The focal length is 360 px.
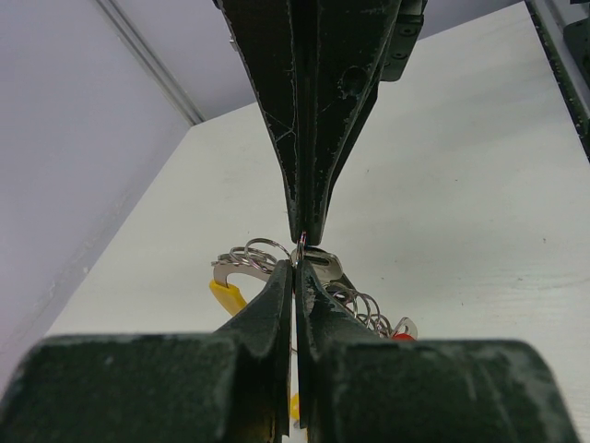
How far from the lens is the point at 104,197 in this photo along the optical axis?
68.5 cm

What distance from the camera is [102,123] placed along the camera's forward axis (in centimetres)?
70.0

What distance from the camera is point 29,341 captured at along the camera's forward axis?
1.770 ft

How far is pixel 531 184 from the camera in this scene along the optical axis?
0.32 m

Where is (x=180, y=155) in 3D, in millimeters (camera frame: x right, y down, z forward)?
(-260, -141, 776)

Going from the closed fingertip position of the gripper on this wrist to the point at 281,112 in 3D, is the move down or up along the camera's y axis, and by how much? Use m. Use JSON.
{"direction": "up", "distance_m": 0.055}

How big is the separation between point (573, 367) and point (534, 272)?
70 mm

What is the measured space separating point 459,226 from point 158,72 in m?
0.76

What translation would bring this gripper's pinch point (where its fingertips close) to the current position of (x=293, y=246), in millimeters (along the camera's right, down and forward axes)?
(-5, 10, 256)

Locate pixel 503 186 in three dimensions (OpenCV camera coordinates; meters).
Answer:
(0.187, -0.031, 0.328)

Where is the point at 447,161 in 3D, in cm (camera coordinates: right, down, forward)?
(15.7, -6.3, 38.4)

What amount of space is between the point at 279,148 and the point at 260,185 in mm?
406

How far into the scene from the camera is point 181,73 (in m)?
0.83

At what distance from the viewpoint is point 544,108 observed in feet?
1.21

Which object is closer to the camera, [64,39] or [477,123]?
[477,123]

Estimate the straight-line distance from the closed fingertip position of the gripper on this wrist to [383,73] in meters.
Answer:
0.09

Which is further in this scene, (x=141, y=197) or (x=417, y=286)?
(x=141, y=197)

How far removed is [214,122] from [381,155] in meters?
0.49

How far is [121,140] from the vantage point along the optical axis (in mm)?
731

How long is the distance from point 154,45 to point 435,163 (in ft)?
2.28

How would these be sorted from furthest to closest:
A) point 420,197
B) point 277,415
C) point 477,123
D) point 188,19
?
point 188,19 > point 477,123 > point 420,197 > point 277,415

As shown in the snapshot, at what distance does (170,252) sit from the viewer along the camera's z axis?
1.728ft

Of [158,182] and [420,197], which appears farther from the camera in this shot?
[158,182]

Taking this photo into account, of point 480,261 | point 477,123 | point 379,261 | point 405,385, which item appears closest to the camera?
point 405,385

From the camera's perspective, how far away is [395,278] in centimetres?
31.7

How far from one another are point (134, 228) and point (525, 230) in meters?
0.59

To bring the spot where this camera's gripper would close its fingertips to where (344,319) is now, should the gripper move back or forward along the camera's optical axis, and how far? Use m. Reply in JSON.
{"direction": "back", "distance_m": 0.064}
